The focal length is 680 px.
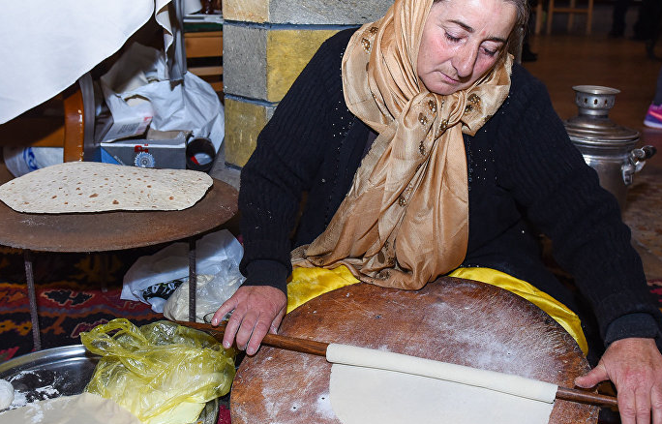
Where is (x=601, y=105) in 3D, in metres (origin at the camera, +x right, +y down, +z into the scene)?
(0.98, -0.39, 2.53)

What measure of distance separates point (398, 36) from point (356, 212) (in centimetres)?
39

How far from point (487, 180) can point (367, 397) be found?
2.31ft

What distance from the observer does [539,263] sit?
5.59 ft

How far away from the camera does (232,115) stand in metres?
2.51

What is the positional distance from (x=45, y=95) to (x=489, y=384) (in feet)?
5.60

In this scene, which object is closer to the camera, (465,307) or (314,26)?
(465,307)

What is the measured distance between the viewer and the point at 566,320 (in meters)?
1.47

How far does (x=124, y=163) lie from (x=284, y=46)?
715 mm

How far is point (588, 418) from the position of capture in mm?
1048

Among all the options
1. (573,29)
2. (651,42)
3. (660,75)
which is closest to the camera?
(660,75)

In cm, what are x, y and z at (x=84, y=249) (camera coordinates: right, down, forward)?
(-54, 8, 145)

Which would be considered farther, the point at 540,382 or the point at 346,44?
the point at 346,44

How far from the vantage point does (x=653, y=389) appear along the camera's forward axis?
3.66ft

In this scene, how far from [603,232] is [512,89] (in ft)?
1.24

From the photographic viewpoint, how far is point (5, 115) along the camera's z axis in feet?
7.10

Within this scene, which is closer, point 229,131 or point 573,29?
point 229,131

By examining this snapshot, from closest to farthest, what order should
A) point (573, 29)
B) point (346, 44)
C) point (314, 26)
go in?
point (346, 44) < point (314, 26) < point (573, 29)

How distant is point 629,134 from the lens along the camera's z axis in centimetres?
252

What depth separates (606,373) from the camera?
114cm

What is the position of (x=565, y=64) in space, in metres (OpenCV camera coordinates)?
(2.32, -1.46, 6.91)

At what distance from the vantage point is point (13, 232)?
1.52m

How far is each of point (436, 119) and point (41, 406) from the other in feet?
3.64
